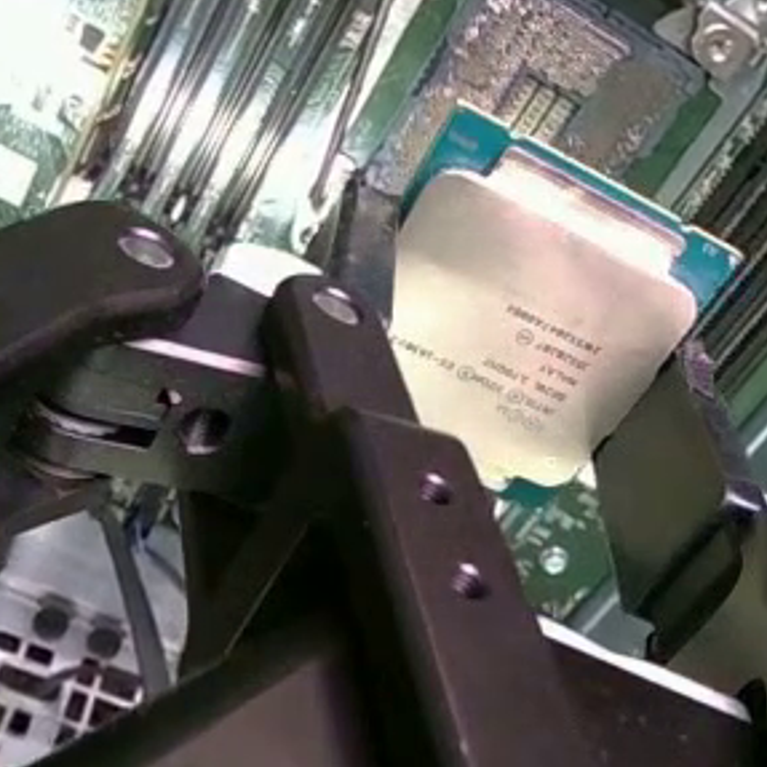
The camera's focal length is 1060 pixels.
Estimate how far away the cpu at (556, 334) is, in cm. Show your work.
Actual span: about 4.3 cm
Edge pixels: (393, 242), (647, 385)
Apparent span = sqrt((647 - 393)^2 + (385 - 242)^2) = 291 px
Depth = focal length * actual span / apparent span = 1060 * 4.3 / 291 = 15.7 cm
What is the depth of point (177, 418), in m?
0.104
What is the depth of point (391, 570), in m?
0.076
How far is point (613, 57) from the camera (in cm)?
22.0
